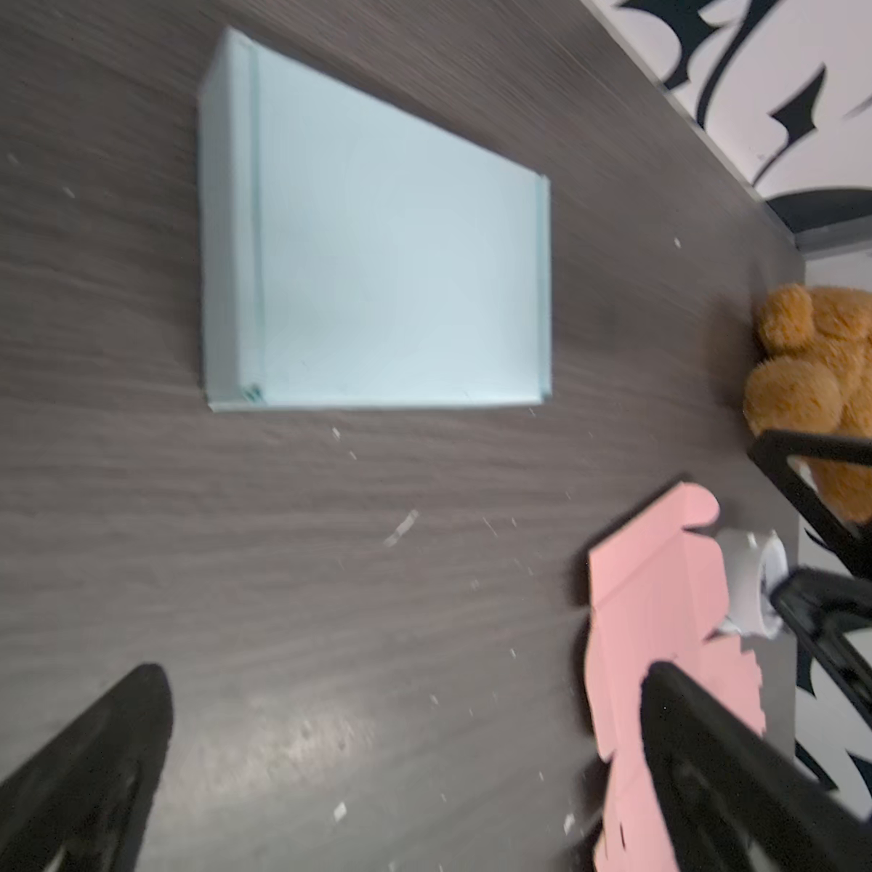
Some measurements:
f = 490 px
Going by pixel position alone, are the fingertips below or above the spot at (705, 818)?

above

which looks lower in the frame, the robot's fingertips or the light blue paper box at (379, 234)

the robot's fingertips

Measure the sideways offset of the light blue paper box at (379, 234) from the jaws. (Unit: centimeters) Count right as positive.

-0.5

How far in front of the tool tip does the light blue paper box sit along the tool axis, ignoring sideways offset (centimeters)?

12.4

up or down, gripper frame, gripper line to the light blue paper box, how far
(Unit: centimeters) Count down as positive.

-6.3

